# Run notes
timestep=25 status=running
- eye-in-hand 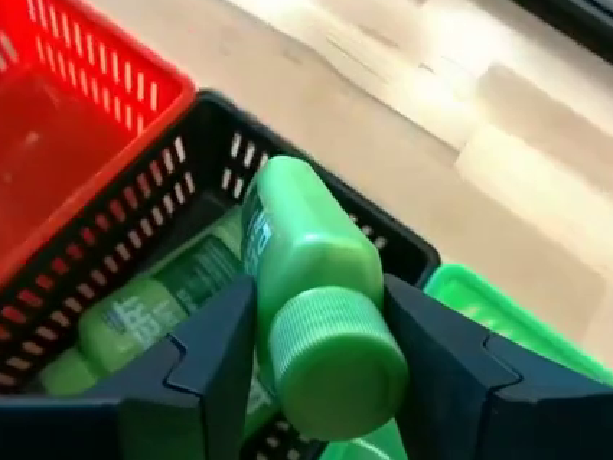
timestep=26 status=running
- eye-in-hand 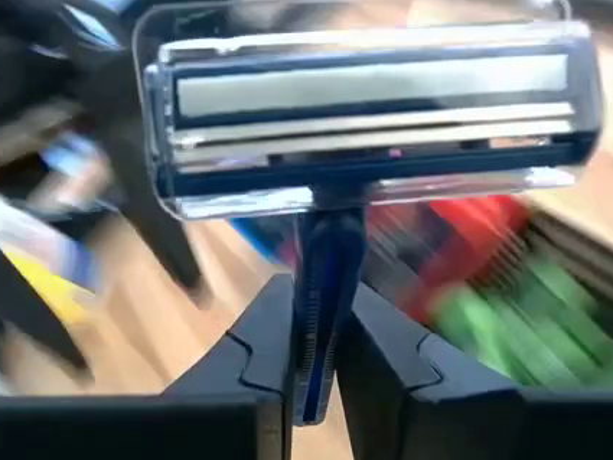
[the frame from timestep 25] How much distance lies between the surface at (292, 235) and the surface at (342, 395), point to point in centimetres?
3.3 centimetres

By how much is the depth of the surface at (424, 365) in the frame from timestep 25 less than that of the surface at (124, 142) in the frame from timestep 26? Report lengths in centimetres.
7.6 centimetres

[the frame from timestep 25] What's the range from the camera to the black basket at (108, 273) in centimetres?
18.4 centimetres

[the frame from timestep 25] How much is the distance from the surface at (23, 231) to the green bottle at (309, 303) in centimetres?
16.2 centimetres

